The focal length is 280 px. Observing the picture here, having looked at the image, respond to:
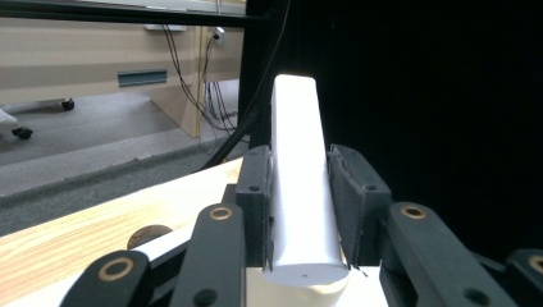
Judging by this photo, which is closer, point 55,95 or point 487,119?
point 487,119

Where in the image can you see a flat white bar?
[301, 186]

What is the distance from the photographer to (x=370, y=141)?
942 mm

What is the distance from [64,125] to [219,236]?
5.873 feet

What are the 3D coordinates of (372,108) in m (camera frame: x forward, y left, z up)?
(0.913, -0.329, 0.150)

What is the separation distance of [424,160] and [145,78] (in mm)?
1168

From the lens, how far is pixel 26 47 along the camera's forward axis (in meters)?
0.930

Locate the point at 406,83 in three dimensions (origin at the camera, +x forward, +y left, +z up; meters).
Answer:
(0.813, -0.395, 0.206)

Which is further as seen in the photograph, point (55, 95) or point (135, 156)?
point (135, 156)

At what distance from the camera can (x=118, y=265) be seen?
58mm

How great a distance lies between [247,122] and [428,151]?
803 mm

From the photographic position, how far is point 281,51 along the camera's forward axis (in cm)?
113.6

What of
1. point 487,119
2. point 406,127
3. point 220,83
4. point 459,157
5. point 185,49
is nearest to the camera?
point 487,119

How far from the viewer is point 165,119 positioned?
67.59 inches

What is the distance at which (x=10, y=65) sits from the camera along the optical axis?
930 mm

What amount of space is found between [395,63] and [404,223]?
0.878 meters

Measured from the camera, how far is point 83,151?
52.42 inches

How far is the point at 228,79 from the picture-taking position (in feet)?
5.074
